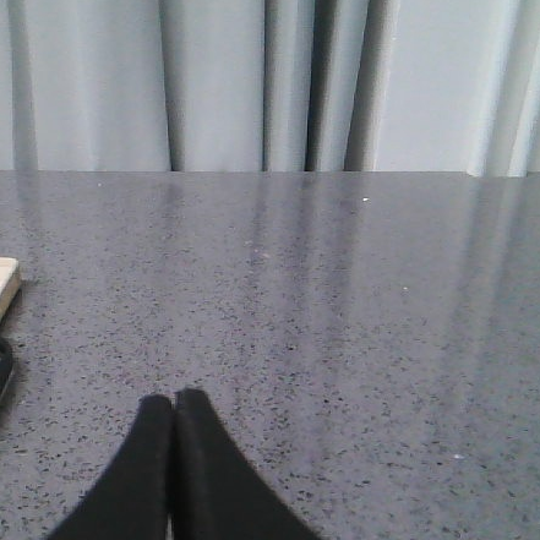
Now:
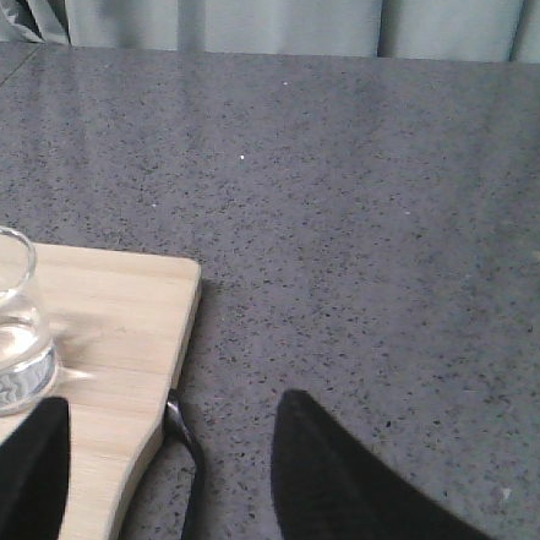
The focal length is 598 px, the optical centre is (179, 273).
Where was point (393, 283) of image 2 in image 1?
[166, 273]
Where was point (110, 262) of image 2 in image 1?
out of view
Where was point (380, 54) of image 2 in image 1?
[172, 170]
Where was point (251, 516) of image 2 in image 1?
[48, 383]
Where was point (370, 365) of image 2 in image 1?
[145, 310]
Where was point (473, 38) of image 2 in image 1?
[235, 156]
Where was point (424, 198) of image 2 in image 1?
[194, 234]
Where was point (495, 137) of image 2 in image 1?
[246, 205]
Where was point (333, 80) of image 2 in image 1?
[136, 182]
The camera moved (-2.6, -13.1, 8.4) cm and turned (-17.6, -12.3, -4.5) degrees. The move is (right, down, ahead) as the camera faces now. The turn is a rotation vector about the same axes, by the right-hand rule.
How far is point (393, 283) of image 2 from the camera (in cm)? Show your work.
In image 1: (166, 273)
Lens distortion: small
With the camera's turn undone = (166, 273) rotated by (17.6, 12.3, 4.5) degrees = (307, 85)
Shift in y = 85 − 283 = -198 px
Pixels from centre = 85 − 273 = -188 px
Depth = (focal length × move down − pixels from centre × move ahead) ÷ shift = (598 × (-13.1) − (-188) × 8.4) ÷ (-198) = (-7833.8 − (-1579.2)) ÷ (-198) = -6254.6 ÷ (-198) = 31.6 cm
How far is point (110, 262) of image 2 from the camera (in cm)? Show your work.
In image 1: out of view, so can't triangulate
Estimated depth ≈ 30.6 cm
